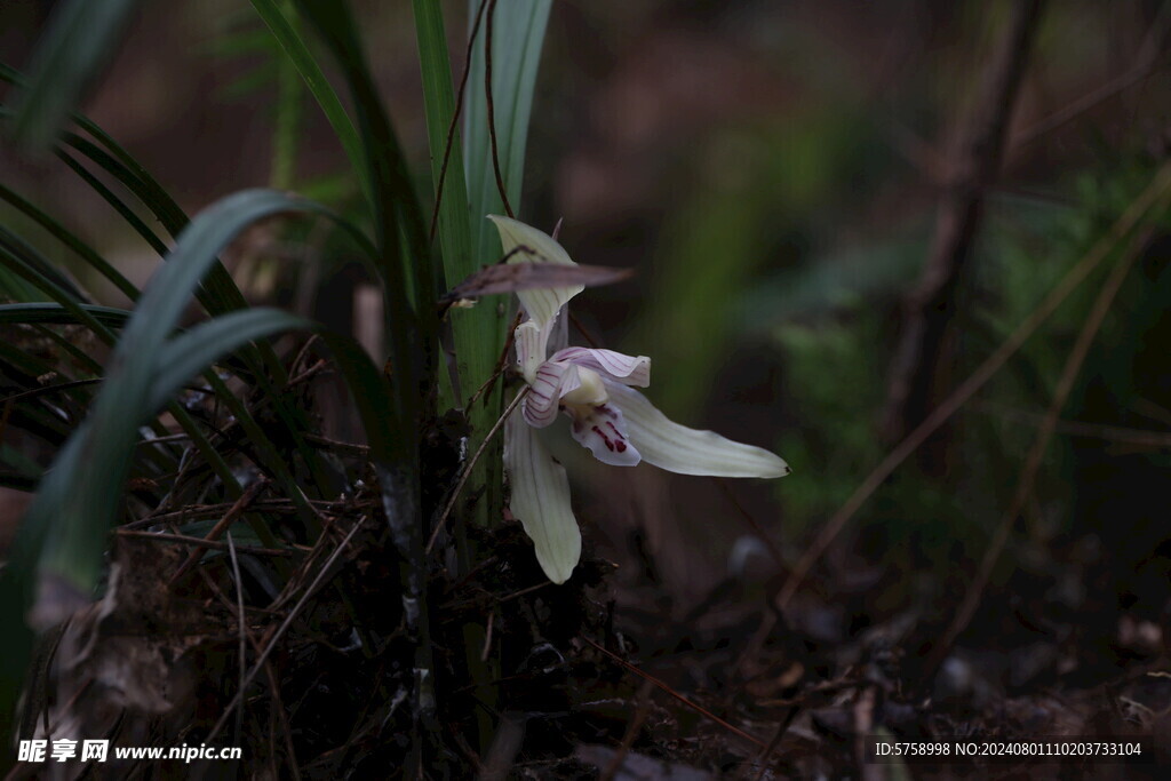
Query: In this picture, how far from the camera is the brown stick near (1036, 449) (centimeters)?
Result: Around 27.3cm.
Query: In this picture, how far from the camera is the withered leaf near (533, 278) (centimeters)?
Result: Around 14.3cm.
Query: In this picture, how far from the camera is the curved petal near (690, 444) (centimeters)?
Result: Around 17.7cm.
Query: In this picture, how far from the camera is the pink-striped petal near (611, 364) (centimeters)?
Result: Around 17.1cm.
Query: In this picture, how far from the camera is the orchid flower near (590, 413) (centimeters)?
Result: Around 17.1cm.
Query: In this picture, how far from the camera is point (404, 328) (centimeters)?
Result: Around 14.5cm.
